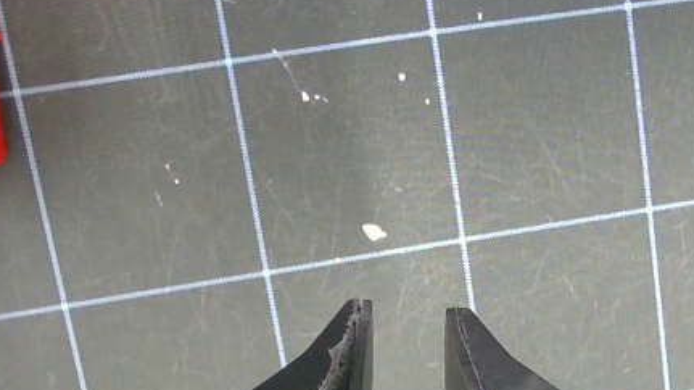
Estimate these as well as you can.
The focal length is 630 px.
Prompt: Operator question: is the white strip at x=7, y=49 to the gripper's left in this view? (Y/N)
Response: Y

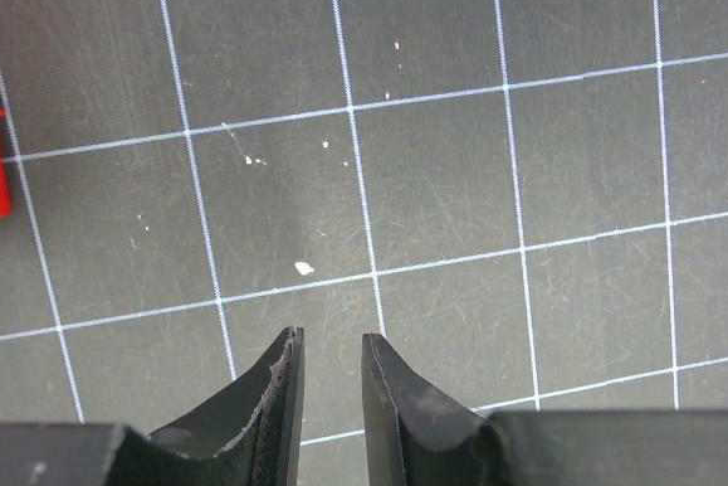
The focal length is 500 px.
Prompt: Operator question: is the white strip at x=5, y=100 to the gripper's left in this view? (Y/N)
Response: Y

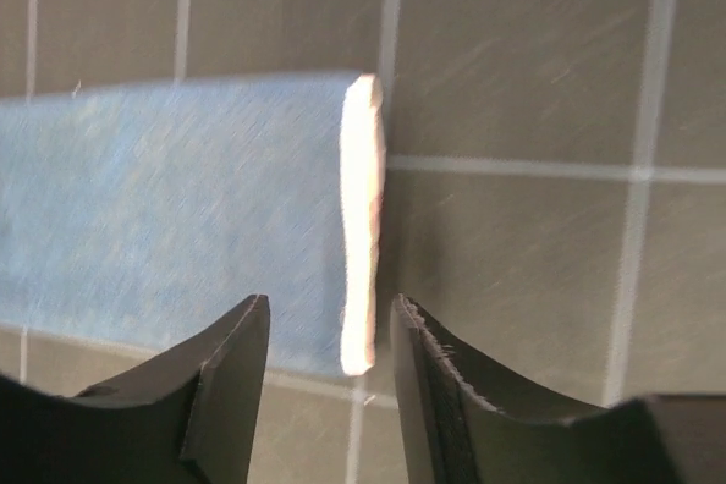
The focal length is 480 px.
Prompt: Operator question: is the towel at x=116, y=215 to the gripper's left in this view? (Y/N)
Response: Y

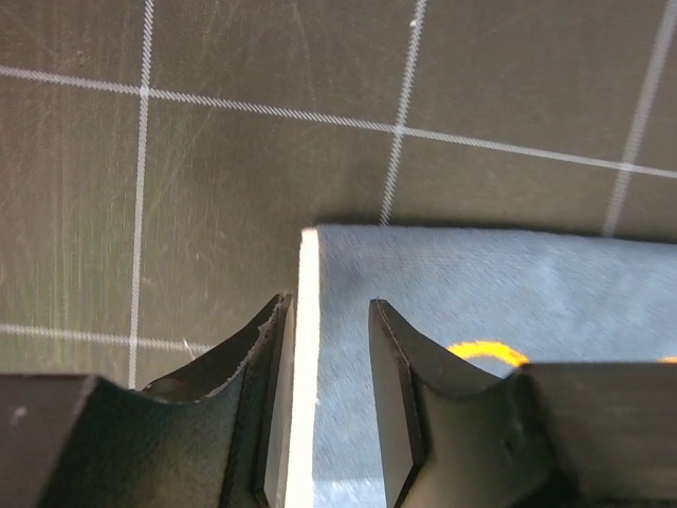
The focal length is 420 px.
Prompt: Operator question: is the blue cloth at x=572, y=298 to the gripper's left in this view? (Y/N)
Response: N

